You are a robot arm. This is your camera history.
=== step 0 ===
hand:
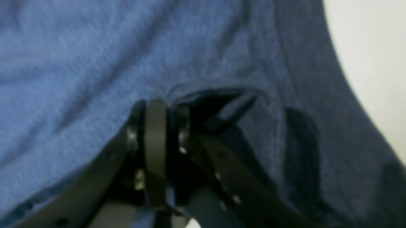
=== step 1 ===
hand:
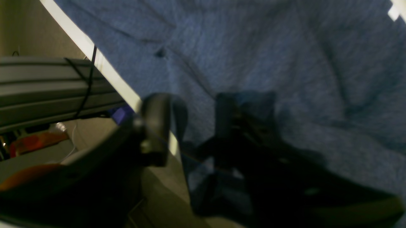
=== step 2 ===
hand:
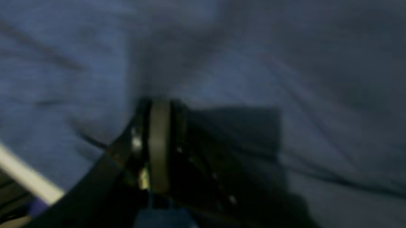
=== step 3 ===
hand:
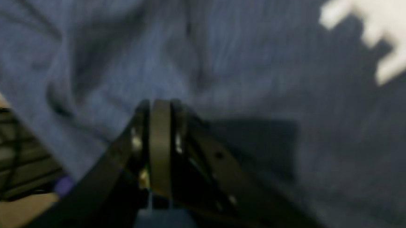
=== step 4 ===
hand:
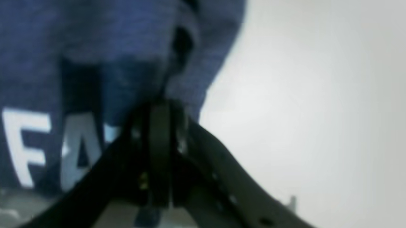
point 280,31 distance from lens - 12.5 cm.
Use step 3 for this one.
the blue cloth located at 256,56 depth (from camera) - 11.8 cm.
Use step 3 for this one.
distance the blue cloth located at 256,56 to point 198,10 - 3.5 cm.
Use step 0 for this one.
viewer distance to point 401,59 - 11.1 cm.
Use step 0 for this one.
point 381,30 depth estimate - 11.5 cm.
